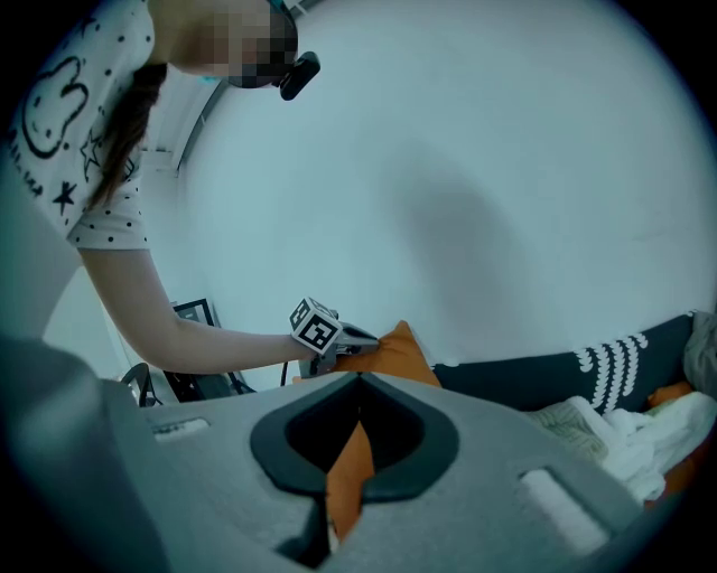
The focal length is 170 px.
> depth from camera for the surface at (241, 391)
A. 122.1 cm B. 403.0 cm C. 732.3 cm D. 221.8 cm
A
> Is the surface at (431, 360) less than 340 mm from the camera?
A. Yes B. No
B
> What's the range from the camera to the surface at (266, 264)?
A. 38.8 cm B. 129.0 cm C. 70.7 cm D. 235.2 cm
C
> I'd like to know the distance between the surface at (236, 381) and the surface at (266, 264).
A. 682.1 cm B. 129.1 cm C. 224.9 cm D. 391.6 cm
B
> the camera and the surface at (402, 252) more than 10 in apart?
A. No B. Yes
B
